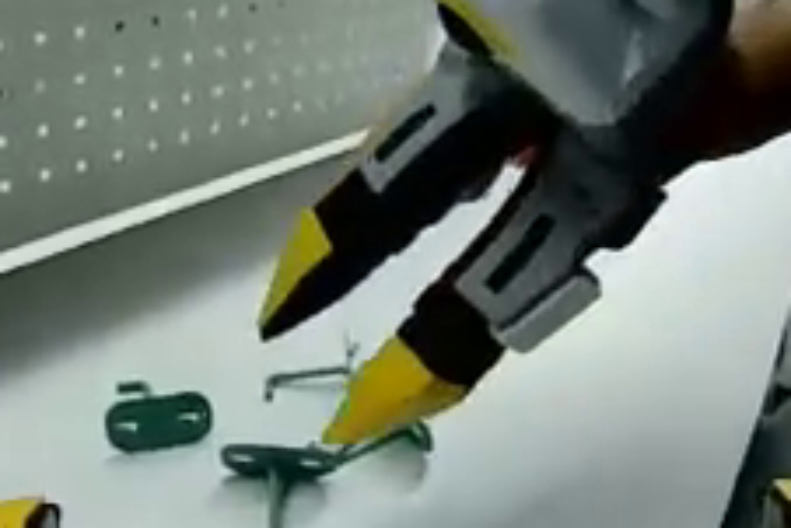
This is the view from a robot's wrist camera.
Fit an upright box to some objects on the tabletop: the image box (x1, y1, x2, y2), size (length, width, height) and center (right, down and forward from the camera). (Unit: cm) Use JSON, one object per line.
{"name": "green oval plastic part", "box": [105, 381, 214, 455], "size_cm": [4.2, 4.0, 2.3], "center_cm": [-9.7, 6.2, 29.7]}

